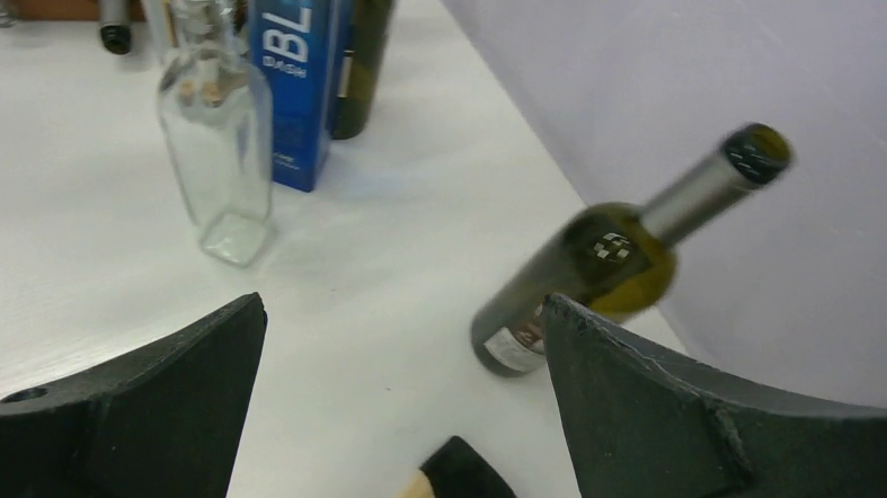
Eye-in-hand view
1. Tell me the along-axis distance from the gripper's tips to the green wine bottle seen at (374, 5). (in centimeters) Number only.
31.4
2. Need to know: does aligning with the green wine bottle seen at (374, 5) require a leftward move of the jaws?
yes
